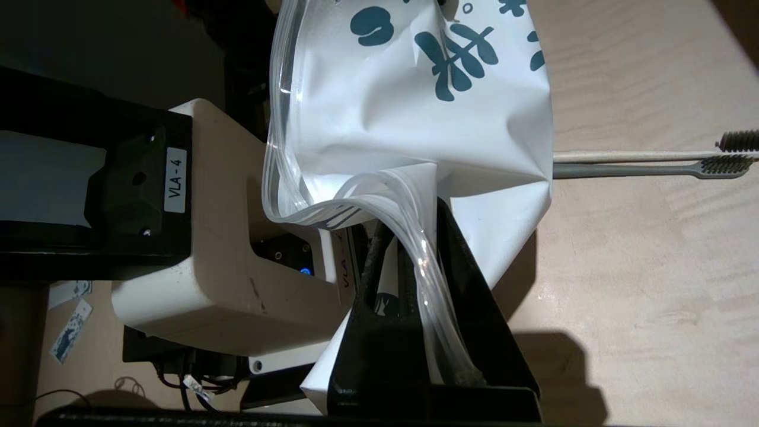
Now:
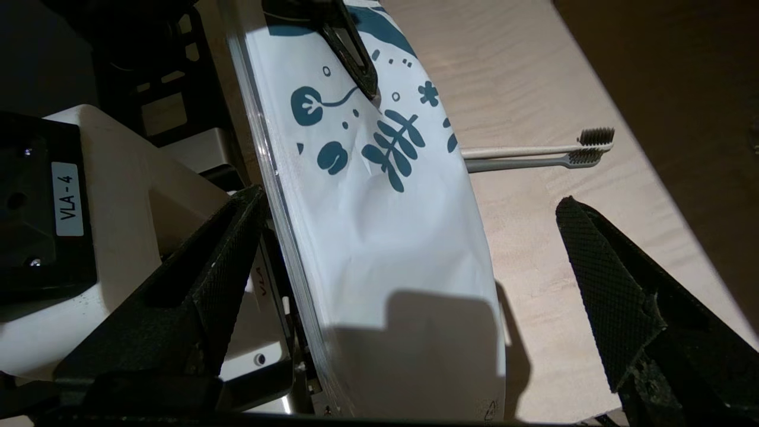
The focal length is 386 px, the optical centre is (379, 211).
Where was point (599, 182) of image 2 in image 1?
[744, 199]
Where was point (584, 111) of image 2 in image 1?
[729, 111]
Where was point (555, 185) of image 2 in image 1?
[680, 198]
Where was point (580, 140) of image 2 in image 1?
[720, 145]
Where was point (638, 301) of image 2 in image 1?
on the gripper
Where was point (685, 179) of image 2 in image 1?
out of view
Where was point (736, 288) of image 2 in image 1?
out of view
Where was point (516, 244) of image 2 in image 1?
[620, 263]
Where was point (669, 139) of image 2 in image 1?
out of view
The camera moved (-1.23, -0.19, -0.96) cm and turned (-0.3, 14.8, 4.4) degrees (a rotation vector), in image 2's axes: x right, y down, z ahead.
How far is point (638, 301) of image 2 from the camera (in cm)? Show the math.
In image 1: it moves with the camera, so can't triangulate
Depth by eye ~ 8.0 cm
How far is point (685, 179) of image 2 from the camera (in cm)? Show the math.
In image 1: out of view, so can't triangulate
Depth by eye ~ 27.8 cm
